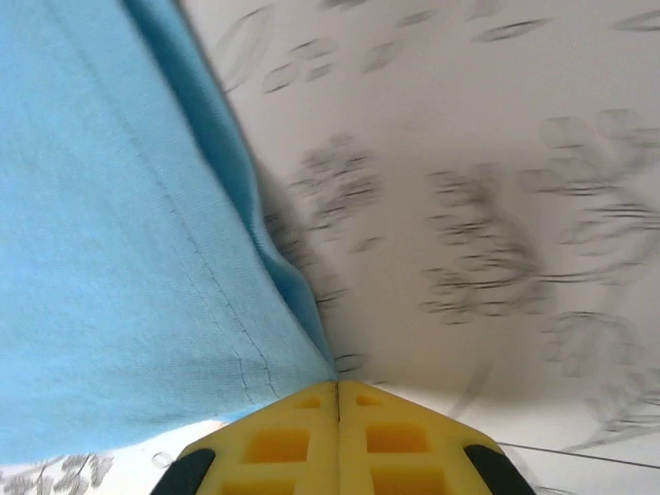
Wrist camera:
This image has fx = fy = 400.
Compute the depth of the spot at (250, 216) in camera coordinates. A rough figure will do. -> 94 millimetres
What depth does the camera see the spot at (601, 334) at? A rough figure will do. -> 82 millimetres
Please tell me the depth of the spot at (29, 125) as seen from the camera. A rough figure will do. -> 100 millimetres
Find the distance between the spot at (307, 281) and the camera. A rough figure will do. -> 97 millimetres
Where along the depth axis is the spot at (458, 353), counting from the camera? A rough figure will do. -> 92 millimetres
